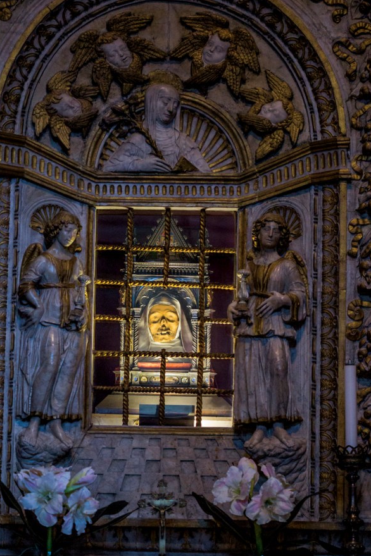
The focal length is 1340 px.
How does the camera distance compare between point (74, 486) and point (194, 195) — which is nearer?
point (74, 486)

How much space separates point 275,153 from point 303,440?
203 centimetres

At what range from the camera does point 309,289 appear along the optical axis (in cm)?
904

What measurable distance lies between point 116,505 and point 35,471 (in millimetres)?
640

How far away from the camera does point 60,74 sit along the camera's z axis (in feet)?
30.8

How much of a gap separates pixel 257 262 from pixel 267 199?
1.60ft

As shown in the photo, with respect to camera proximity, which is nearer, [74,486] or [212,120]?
[74,486]

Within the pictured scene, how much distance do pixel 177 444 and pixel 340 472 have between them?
1.14 m

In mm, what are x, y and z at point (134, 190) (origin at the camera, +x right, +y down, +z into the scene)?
(-364, -625, 9573)

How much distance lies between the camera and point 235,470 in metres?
7.87

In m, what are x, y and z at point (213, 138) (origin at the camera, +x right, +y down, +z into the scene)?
(0.20, -1.01, 9.68)

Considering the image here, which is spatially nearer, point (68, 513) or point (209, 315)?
point (68, 513)

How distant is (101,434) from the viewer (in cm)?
918

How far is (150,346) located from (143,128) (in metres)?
1.57

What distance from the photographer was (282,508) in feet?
25.6

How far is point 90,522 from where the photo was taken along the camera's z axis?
786 cm

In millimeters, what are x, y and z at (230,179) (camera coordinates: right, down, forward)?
(322, -699, 9557)

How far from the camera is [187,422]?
30.9 ft

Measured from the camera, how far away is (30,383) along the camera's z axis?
8933mm

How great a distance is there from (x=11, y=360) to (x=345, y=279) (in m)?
2.30

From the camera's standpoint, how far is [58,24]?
9.41m
